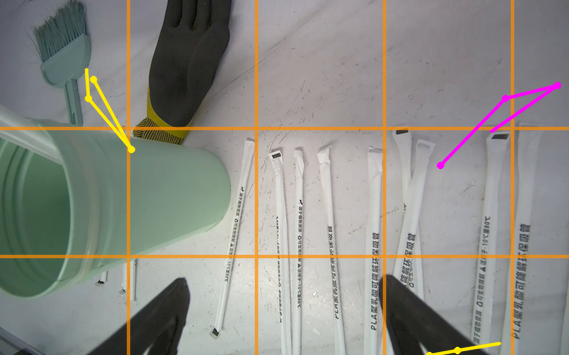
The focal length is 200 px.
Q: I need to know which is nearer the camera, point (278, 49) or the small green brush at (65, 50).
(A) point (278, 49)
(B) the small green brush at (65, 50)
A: (A) point (278, 49)
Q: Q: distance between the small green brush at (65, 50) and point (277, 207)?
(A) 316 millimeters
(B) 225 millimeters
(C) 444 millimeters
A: (C) 444 millimeters
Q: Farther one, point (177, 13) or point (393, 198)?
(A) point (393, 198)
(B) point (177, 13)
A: (B) point (177, 13)
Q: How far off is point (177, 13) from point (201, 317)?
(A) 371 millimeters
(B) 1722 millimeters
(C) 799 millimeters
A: (A) 371 millimeters
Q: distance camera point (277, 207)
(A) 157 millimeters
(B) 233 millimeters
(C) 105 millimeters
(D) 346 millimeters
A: (B) 233 millimeters
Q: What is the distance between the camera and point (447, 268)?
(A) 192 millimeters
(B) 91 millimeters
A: (A) 192 millimeters
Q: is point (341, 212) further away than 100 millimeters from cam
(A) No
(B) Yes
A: (B) Yes
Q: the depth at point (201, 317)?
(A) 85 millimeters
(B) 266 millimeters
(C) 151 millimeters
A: (B) 266 millimeters
